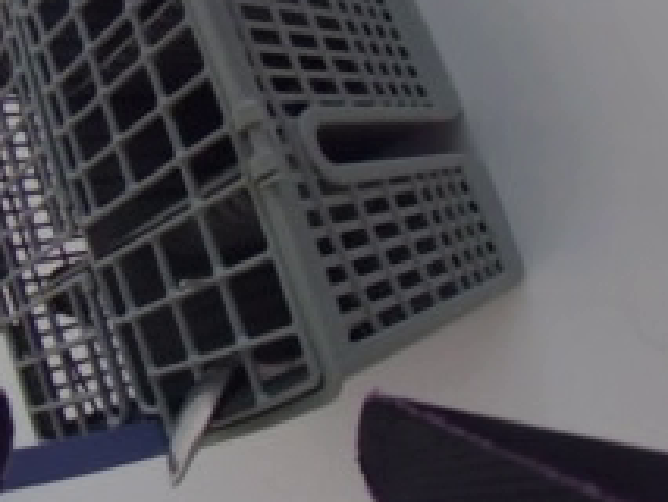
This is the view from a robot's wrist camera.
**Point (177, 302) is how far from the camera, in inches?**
Its depth is about 7.0 in.

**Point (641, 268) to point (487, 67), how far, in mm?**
Estimated: 87 mm.

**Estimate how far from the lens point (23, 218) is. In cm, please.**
21.7 cm from the camera.

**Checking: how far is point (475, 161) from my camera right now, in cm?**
24.7 cm or so.

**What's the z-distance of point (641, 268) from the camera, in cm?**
Close to 22.3 cm.

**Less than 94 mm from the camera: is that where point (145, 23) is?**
nope

